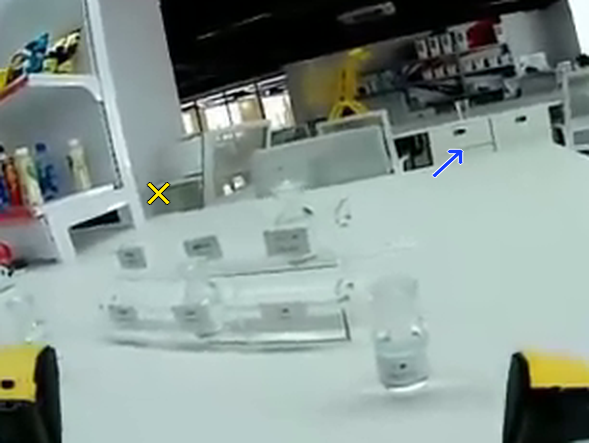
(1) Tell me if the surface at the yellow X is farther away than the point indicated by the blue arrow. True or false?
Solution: true
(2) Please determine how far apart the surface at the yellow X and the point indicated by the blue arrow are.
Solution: 2.20m
